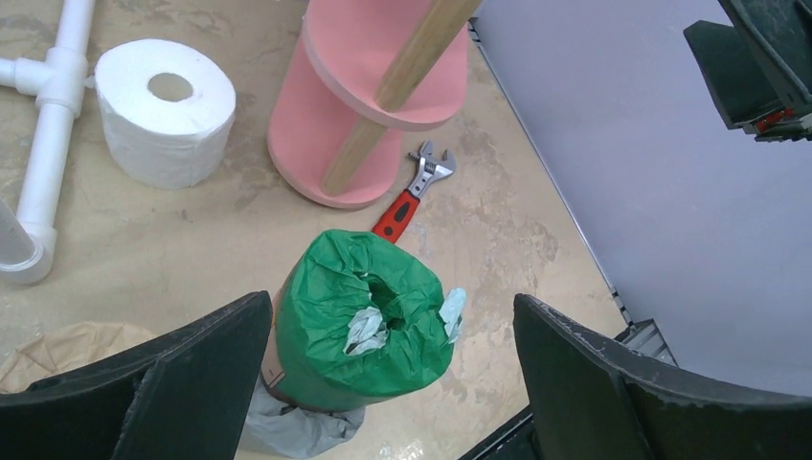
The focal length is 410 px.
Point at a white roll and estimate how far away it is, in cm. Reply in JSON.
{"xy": [165, 90], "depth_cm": 39.2}
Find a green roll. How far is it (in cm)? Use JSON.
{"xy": [353, 273], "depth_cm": 25.1}
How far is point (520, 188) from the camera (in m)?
0.75
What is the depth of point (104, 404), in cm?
6.5
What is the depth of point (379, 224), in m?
0.55
